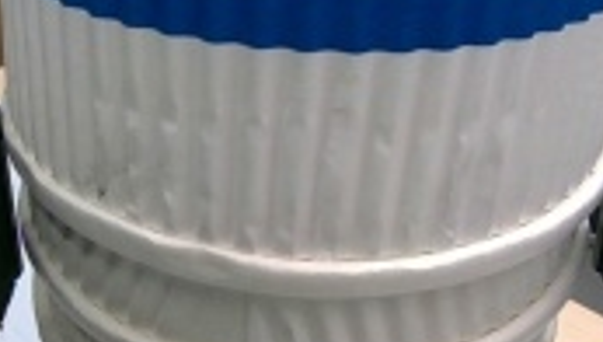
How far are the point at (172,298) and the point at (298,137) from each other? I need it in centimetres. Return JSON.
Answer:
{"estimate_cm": 2.1}
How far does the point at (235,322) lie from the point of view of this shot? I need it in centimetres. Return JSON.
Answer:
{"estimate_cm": 7.1}
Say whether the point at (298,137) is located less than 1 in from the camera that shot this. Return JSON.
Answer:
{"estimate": false}
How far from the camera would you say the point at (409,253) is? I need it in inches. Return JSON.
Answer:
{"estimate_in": 2.7}
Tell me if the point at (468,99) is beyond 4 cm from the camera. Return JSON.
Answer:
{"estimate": true}
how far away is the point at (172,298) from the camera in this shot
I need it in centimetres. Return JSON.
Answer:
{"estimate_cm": 7.2}
